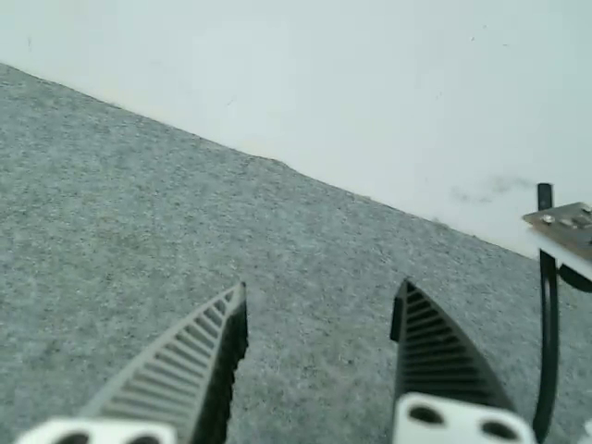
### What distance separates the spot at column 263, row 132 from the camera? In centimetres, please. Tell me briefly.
Looks like 44.0 centimeters.

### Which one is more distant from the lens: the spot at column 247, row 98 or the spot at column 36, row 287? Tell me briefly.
Probably the spot at column 247, row 98.

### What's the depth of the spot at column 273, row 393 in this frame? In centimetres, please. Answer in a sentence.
I'd estimate 24.4 centimeters.

